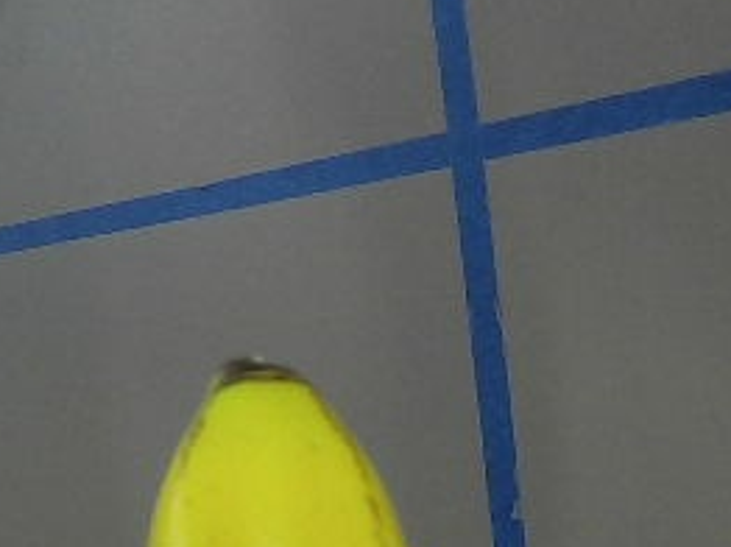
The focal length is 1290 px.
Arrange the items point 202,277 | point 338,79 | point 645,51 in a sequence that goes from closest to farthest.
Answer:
point 645,51 → point 338,79 → point 202,277

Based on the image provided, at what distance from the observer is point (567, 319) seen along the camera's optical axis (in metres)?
0.355

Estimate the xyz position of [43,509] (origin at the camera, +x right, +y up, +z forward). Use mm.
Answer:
(-119, -88, 466)

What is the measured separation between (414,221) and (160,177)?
0.098 m

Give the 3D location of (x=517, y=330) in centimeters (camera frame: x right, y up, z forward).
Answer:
(4.2, -1.6, 36.3)

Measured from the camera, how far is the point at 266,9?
1.327 ft

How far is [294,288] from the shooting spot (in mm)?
403

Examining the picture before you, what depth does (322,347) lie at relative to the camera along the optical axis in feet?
1.305

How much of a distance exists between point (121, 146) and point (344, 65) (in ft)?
0.305

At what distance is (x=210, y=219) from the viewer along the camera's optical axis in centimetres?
41.9

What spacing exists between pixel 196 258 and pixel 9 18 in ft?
0.401

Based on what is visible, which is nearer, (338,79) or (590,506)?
(590,506)

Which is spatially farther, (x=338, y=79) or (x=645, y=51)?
(x=338, y=79)

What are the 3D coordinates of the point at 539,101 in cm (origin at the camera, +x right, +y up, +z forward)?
(4.6, 4.6, 35.8)

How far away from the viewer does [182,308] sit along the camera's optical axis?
0.426 meters

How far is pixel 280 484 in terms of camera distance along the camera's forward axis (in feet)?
0.503

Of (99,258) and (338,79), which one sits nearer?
(338,79)

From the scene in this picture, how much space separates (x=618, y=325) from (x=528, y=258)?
0.031m

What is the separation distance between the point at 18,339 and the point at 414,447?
0.559ft

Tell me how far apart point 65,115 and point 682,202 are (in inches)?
8.70

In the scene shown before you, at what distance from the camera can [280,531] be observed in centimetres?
15.0

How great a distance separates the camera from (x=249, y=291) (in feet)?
1.349

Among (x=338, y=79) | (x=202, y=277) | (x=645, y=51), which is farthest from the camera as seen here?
(x=202, y=277)
